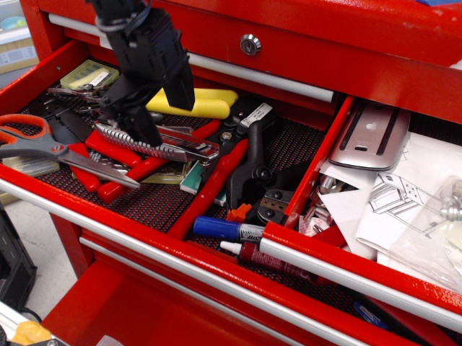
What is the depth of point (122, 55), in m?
0.333
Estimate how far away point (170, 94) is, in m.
0.410
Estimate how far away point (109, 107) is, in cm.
33.3
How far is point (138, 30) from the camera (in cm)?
30.3
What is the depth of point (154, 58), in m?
0.317
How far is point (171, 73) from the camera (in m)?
0.332
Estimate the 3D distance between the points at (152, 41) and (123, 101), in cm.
5.9
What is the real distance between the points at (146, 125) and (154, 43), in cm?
7.2
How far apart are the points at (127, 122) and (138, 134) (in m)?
0.032
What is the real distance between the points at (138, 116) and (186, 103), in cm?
7.3
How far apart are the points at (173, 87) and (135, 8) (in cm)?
9.8
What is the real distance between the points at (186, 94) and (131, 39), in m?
0.092
